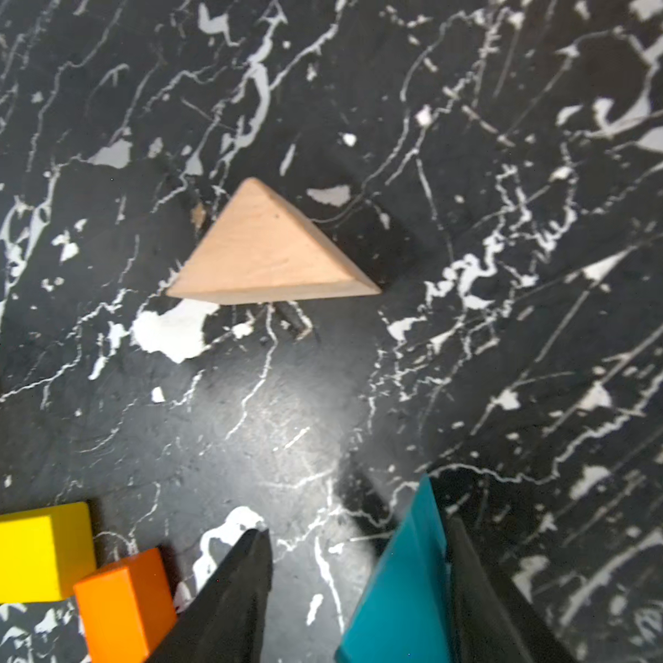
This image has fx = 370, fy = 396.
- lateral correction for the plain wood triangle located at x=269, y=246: left
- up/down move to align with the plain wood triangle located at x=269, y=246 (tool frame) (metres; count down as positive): -0.064
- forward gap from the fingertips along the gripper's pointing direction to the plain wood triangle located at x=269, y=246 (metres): 0.033
